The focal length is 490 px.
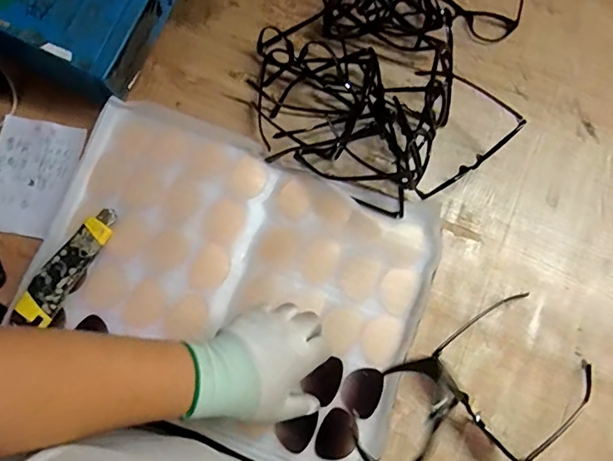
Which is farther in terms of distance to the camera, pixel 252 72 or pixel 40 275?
pixel 252 72

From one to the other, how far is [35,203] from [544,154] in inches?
24.97

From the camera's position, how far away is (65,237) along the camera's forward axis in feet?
1.769

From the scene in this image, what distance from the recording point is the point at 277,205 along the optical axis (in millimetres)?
562

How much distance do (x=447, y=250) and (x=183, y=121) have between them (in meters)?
0.353

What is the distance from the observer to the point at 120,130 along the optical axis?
0.575 m

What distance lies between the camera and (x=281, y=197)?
0.564m

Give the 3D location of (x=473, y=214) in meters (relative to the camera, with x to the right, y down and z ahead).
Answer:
(0.203, -0.020, 0.594)

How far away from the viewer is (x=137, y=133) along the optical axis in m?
0.577

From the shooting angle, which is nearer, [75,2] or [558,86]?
[75,2]

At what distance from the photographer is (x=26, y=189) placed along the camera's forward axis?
59.4cm

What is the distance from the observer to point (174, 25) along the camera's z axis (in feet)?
2.117

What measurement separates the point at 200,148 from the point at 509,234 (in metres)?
0.386

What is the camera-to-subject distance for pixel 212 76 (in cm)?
63.5

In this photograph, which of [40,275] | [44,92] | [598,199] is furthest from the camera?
[44,92]

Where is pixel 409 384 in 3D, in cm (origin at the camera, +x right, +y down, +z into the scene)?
(11.5, 17.2, 54.5)

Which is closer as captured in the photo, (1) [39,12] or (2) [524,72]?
(1) [39,12]

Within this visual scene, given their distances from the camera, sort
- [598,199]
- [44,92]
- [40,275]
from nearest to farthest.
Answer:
[40,275]
[598,199]
[44,92]

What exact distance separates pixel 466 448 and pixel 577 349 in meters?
0.173

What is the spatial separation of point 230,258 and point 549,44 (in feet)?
1.648

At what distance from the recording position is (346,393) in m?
0.513

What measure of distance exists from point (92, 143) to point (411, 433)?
1.602ft

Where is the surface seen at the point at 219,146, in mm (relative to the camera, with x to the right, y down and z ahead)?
(-104, -100, 582)
